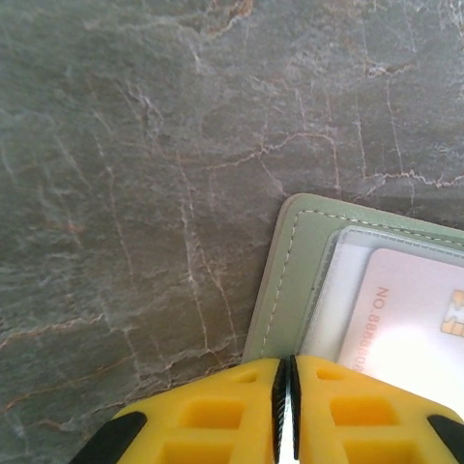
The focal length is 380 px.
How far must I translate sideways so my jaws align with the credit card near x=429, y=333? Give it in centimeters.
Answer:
right: 3.6
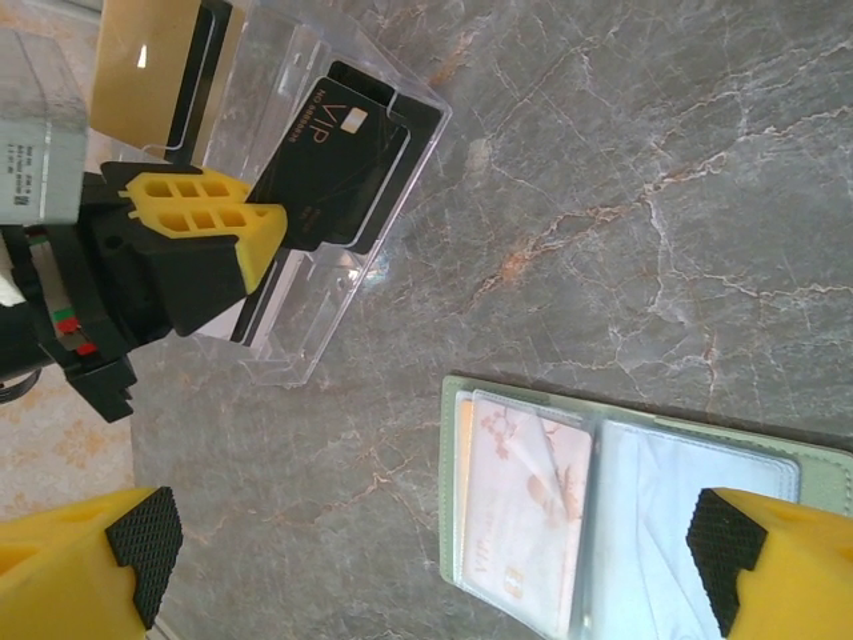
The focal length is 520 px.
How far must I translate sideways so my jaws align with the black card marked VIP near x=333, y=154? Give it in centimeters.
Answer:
left: 4.4
